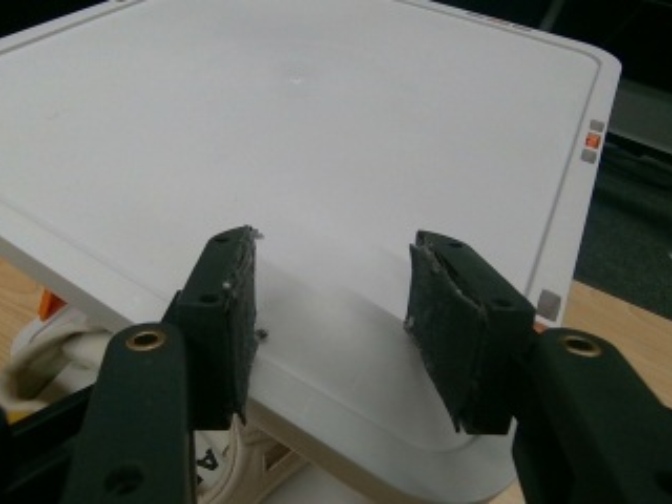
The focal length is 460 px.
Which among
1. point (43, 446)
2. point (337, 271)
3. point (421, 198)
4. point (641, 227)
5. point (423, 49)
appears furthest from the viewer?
point (641, 227)

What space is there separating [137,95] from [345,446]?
15.3cm

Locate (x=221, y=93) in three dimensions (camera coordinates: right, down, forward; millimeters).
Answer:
(-47, -65, 183)

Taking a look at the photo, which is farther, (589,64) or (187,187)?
(589,64)

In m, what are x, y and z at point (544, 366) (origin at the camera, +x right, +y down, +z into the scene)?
(0.028, 0.016, 0.065)

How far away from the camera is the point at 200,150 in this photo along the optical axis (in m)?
0.15

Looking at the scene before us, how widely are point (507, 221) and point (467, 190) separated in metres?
0.02

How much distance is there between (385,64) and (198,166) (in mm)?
114

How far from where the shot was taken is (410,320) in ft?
0.36

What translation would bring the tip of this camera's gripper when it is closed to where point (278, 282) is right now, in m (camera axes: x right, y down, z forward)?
(-0.014, 0.002, 0.007)

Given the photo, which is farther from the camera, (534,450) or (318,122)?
(318,122)

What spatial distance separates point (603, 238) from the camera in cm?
145.9

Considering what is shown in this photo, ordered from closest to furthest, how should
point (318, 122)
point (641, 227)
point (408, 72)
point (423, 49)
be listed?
point (318, 122), point (408, 72), point (423, 49), point (641, 227)

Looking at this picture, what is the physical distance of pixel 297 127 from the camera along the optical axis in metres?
0.17

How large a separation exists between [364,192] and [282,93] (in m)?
0.07

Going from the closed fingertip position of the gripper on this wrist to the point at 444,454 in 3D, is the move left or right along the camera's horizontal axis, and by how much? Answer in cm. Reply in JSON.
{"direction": "right", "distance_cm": 2.2}

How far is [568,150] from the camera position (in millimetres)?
181

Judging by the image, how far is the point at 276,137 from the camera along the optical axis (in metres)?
0.17

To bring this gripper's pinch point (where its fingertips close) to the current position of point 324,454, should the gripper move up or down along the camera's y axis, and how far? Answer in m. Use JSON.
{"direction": "down", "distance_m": 0.034}

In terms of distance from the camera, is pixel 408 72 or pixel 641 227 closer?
pixel 408 72

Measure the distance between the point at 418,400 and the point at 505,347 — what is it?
0.04 meters

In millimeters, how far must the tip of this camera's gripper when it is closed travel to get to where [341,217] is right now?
33

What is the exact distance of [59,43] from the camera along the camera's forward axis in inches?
7.74

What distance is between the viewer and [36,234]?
114mm

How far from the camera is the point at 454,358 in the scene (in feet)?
0.26

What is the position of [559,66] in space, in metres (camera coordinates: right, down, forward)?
(0.110, -0.092, 0.235)

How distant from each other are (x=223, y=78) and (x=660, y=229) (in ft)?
5.57
